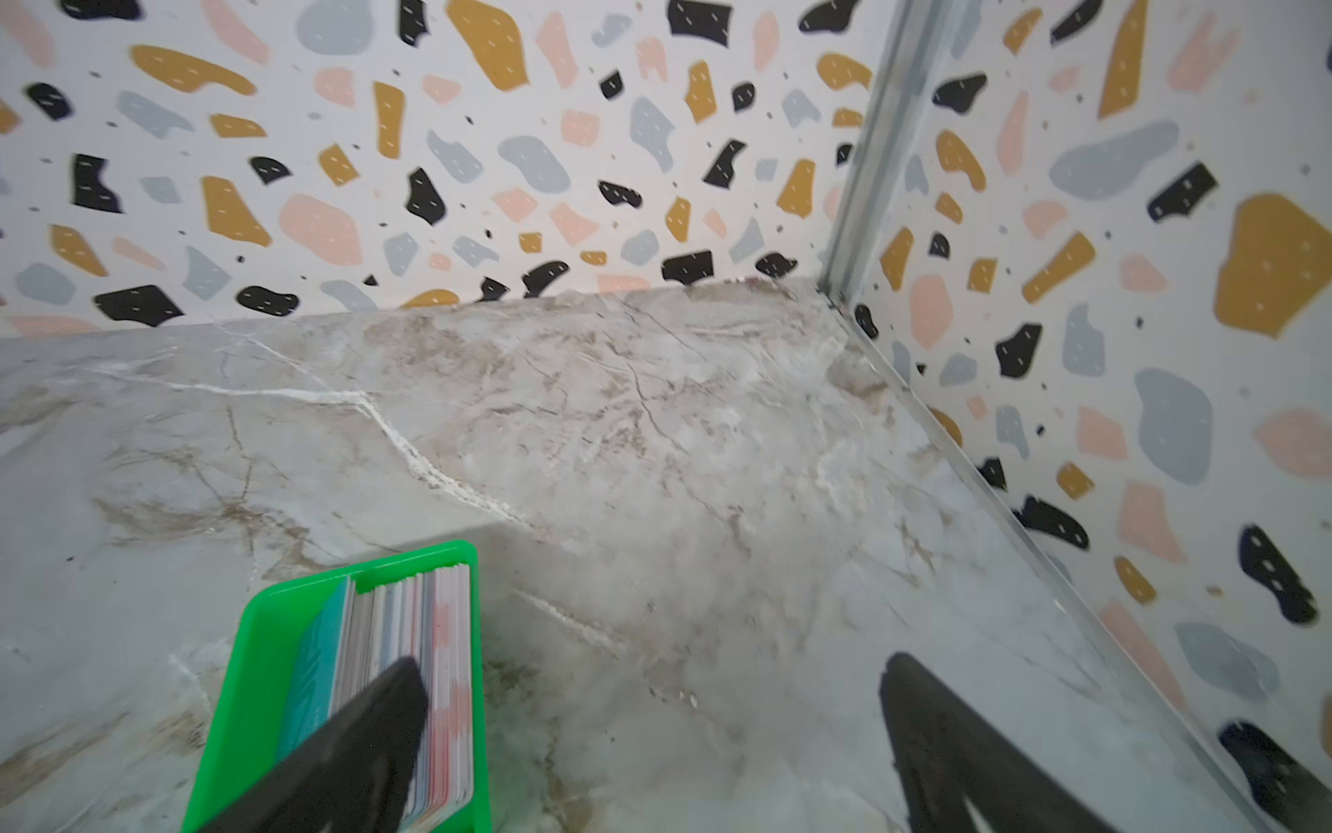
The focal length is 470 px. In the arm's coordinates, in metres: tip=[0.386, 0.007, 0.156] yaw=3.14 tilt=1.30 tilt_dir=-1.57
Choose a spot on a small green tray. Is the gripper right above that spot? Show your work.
Small green tray: pixel (279, 611)
Going straight down, the gripper lands at: (653, 819)
Gap right in the image: about -0.164 m
Gap up in the image: about 0.063 m
Image right, in the arm's axes = (cos(yaw), sin(yaw)) = (cos(3.14), sin(3.14)) = (-1.000, 0.002)
Image up, in the arm's axes = (-sin(yaw), cos(yaw)) = (-0.002, -1.000)
Move = gap right * image right + gap up * image up = -0.164 * (-1.000, 0.002) + 0.063 * (-0.002, -1.000) = (0.164, -0.063) m
New position = tip + move = (0.386, 0.007) + (0.164, -0.063) = (0.550, -0.056) m
Distance to move = sqrt(0.164^2 + (-0.063)^2) = 0.176 m
Lined up (within 0.02 m)? 0.176 >= 0.02, so no
